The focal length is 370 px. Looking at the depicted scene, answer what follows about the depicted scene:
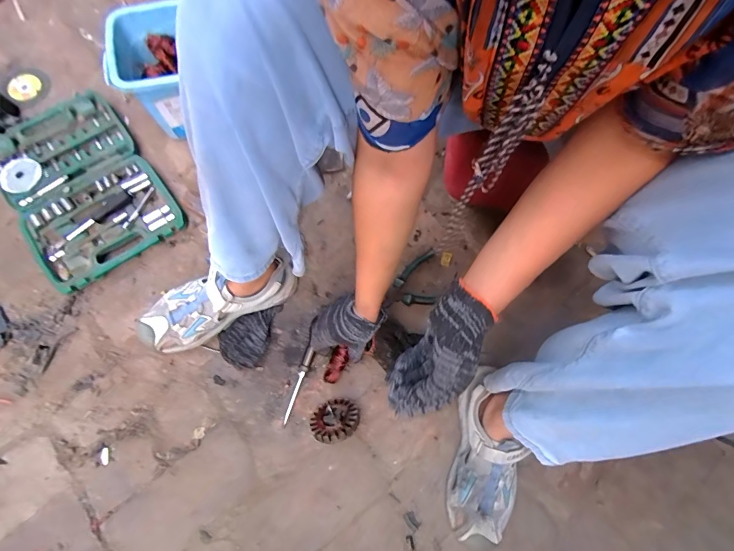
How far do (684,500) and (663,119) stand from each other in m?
0.655

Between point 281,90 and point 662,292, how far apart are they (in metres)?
0.338

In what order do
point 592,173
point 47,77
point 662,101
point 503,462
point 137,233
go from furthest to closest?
point 47,77 → point 137,233 → point 503,462 → point 592,173 → point 662,101

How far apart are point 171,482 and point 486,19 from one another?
2.338 feet

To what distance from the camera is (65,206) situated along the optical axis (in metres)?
0.708

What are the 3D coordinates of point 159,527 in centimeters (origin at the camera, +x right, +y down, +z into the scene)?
(-31.7, 38.7, 55.5)

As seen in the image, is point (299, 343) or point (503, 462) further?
point (299, 343)

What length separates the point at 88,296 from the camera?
0.681 m

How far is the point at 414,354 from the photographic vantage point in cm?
46.4

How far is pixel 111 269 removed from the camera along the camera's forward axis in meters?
0.679

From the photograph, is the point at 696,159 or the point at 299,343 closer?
the point at 696,159

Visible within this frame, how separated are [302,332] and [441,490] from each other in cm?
35.3

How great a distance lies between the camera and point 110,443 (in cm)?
60.2

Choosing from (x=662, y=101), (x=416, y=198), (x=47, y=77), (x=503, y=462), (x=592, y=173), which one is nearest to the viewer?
(x=662, y=101)

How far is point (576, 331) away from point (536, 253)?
0.340 ft

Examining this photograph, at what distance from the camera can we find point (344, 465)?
0.593m

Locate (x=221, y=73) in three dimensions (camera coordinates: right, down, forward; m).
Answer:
(-0.112, -0.155, 0.289)

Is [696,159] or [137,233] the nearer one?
[696,159]

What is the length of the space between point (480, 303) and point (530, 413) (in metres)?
0.175

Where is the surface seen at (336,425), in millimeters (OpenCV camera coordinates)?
(-47, 235, 561)

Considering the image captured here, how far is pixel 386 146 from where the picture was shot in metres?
0.346

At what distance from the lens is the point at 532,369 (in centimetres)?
42.9

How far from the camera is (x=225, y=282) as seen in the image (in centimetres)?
56.6
